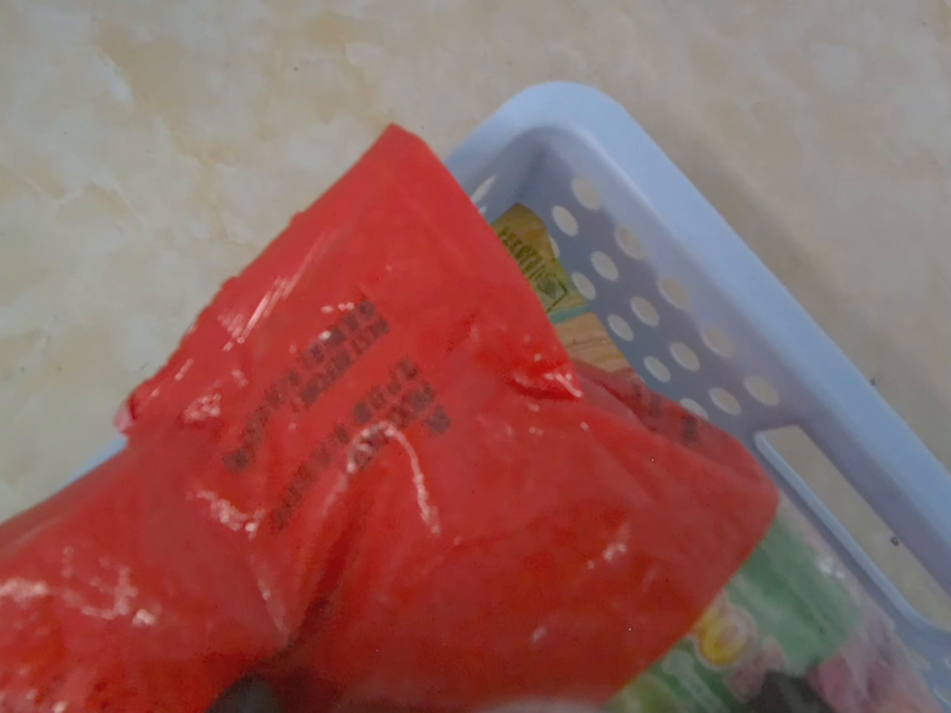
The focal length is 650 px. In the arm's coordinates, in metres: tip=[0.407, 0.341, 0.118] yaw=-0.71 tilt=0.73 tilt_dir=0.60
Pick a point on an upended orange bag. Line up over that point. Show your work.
Upended orange bag: at (401, 514)
Spot straight below the gripper: (448, 592)
Offset right in the picture ≈ -0.020 m
Offset up in the picture ≈ 0.024 m
Picture right, in the arm's axes = (cos(yaw), sin(yaw)) = (cos(-0.71), sin(-0.71)) = (0.758, -0.652)
Picture up, in the arm's axes = (-sin(yaw), cos(yaw)) = (0.652, 0.758)
Move = offset right × picture right + offset up × picture up = -0.020 × (0.758, -0.652) + 0.024 × (0.652, 0.758) = (0.000, 0.031) m
Target = tip + move = (0.407, 0.341) + (0.000, 0.031) = (0.407, 0.372) m
Distance to move = √(0.000² + 0.031²) = 0.031 m
Lined up before moving (within 0.02 m)? 0.031 ≥ 0.02, so no
